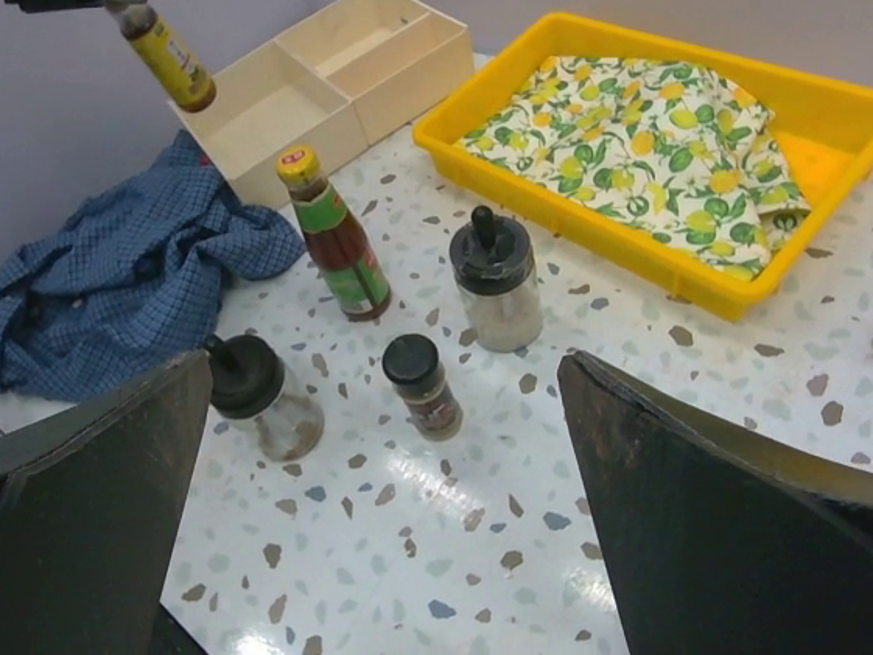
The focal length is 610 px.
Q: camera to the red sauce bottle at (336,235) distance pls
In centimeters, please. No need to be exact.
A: 50 cm
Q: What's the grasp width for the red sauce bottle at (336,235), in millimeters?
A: 47 mm
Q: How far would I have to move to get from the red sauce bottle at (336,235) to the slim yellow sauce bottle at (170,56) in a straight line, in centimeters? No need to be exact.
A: 24 cm
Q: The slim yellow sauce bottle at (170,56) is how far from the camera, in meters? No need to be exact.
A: 0.56 m
